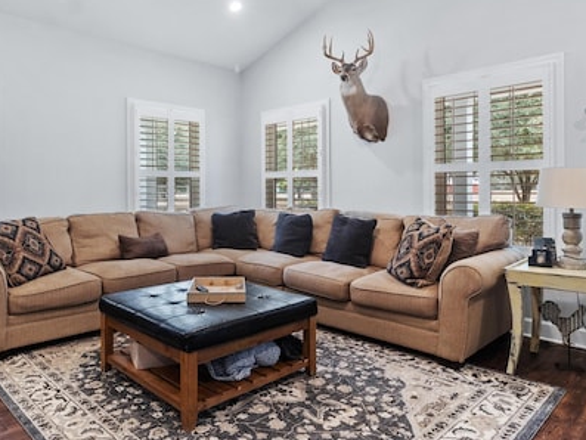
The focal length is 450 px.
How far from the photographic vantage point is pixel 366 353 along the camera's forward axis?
10.6ft

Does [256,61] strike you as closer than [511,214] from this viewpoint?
No

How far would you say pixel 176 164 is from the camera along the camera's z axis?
509cm

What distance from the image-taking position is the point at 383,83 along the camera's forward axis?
174 inches

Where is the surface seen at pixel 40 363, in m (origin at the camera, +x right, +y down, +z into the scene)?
(-1.65, 0.94, 2.85)

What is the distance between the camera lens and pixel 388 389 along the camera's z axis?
2711 millimetres

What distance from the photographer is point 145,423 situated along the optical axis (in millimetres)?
2217

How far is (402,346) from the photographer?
129 inches

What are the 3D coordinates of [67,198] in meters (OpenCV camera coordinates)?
(-2.21, -0.21, 4.22)

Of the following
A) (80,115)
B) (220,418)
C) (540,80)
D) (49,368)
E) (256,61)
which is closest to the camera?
(220,418)

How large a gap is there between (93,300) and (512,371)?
2.88 metres

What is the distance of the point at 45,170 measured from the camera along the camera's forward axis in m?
4.04

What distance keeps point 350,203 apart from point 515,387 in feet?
7.74

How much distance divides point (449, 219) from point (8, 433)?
130 inches

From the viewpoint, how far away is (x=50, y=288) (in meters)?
3.06

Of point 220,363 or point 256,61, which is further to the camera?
point 256,61

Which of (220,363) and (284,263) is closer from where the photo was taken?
(220,363)

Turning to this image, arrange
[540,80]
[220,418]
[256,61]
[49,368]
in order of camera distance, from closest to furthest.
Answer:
1. [220,418]
2. [49,368]
3. [540,80]
4. [256,61]

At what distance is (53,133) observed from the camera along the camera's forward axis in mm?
4076

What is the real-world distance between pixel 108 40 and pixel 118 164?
4.19 feet

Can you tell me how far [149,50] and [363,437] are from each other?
4.30 m

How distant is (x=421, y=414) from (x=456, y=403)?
253mm

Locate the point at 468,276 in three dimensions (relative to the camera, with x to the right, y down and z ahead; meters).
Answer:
(1.07, 0.34, 2.96)
